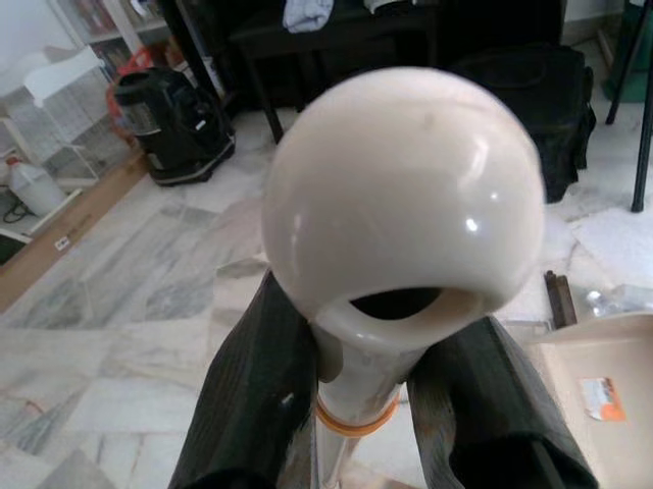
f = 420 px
How far away from the viewer does the small brush at (x=403, y=199) sit? Answer: As far as I can tell, the small brush at (x=403, y=199) is 50 mm from the camera.
Who's farther from the camera here, pixel (x=517, y=318) or pixel (x=315, y=17)? Answer: In terms of distance to the camera, between pixel (x=517, y=318) and pixel (x=315, y=17) the larger belongs to pixel (x=315, y=17).
what is distance of pixel (x=438, y=299) to the camera Answer: Relative to the camera, pixel (x=438, y=299) sits at a depth of 60 mm.
whether pixel (x=141, y=347) is farther from the viewer than pixel (x=631, y=401)
Return a boolean. Answer: true
